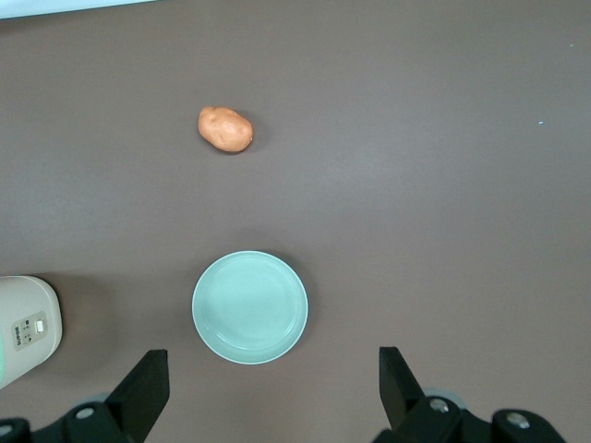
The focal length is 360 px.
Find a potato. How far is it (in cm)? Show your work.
Pixel: (226, 129)
Edges: (200, 112), (248, 145)
Span in pixels = √((248 - 200)² + (145 - 112)²) = 58 px
True span ≈ 9.2 cm
Depth = focal length × true span / span in pixels = 360 × 9.2 / 58 = 57.1 cm
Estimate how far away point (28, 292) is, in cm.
56.8
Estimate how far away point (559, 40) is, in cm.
61.0
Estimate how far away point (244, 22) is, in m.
0.611
